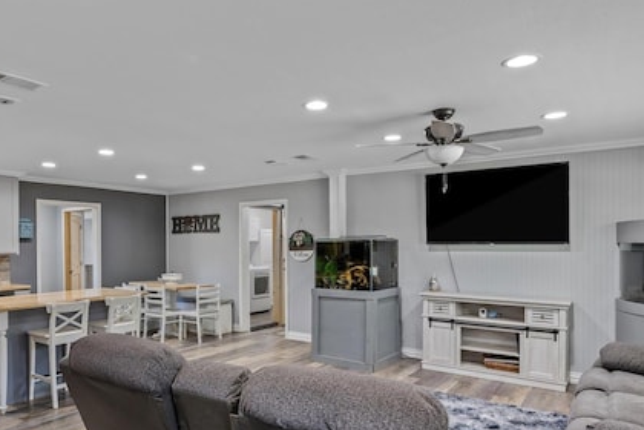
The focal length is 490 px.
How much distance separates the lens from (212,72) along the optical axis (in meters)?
2.70

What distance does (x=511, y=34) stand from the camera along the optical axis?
2353 mm

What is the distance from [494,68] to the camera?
2.80 meters

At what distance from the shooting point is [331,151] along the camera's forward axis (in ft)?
16.9

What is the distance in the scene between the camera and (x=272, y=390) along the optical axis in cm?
156

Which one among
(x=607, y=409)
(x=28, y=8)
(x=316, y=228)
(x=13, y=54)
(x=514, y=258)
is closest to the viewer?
(x=28, y=8)

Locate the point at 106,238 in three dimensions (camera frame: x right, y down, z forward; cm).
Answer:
(-339, 38, 739)

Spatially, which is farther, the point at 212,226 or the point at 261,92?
the point at 212,226

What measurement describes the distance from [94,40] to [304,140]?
2506 mm

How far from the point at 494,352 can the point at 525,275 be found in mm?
886

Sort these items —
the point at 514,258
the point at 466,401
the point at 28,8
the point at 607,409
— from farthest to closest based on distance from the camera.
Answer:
the point at 514,258, the point at 466,401, the point at 607,409, the point at 28,8

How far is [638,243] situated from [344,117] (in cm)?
290

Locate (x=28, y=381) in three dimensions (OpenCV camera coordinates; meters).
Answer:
(-2.67, 1.51, 4.15)

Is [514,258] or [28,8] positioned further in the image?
[514,258]

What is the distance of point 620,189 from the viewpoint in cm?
499

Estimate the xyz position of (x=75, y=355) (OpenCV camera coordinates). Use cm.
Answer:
(-114, 65, 215)

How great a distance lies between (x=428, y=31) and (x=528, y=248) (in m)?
3.73

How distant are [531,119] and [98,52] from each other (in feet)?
10.3

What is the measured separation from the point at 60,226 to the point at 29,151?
4.38m

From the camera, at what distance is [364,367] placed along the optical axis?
214 inches

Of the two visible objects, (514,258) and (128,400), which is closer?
(128,400)

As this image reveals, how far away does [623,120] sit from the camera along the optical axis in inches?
162

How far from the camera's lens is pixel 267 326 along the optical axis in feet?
26.4
